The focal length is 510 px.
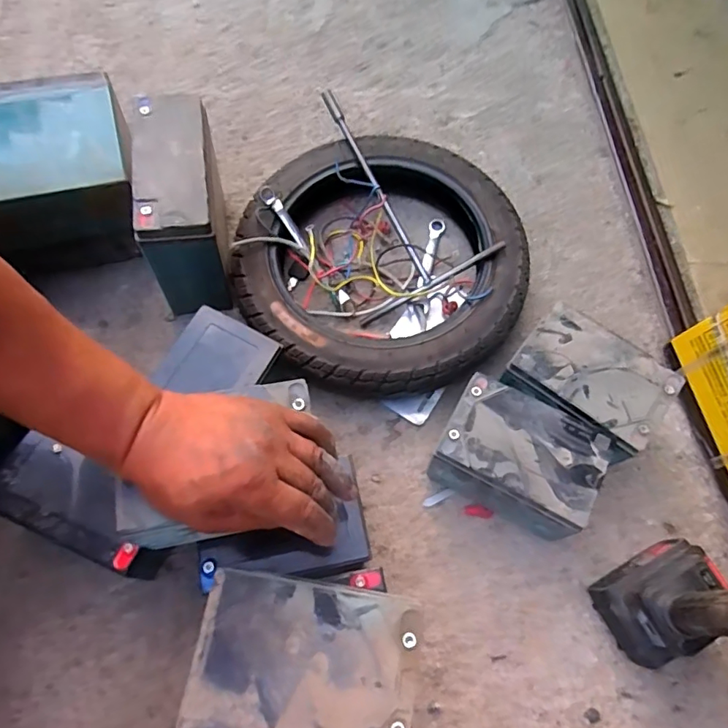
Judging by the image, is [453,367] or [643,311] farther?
[643,311]

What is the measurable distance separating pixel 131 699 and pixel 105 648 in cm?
5.3

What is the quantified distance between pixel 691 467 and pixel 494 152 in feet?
1.643

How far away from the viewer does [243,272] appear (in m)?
0.597

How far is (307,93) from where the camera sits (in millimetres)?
795

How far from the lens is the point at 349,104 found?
80.1 cm

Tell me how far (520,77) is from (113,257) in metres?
0.686

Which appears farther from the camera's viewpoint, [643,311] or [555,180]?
[555,180]

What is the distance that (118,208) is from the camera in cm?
53.7

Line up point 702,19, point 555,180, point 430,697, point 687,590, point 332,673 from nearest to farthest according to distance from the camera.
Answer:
point 332,673, point 687,590, point 430,697, point 555,180, point 702,19

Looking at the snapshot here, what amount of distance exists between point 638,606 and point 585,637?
0.082 metres

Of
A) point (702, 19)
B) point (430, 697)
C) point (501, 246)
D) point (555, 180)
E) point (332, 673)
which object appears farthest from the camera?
point (702, 19)

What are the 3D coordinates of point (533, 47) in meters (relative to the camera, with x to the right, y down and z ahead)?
(0.288, -0.537, 0.865)

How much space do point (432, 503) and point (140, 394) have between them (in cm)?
34.6

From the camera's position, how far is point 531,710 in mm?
488

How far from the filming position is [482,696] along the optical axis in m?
0.494

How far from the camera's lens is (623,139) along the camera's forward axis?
0.780 metres

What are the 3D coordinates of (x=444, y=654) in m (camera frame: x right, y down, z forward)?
(0.081, 0.291, 0.511)

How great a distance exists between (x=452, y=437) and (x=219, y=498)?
0.247 metres

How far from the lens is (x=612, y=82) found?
0.826 meters

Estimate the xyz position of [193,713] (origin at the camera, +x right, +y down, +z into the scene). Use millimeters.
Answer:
(-107, 219, 320)

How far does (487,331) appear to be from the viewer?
0.571 metres

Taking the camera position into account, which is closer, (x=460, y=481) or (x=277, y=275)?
(x=460, y=481)
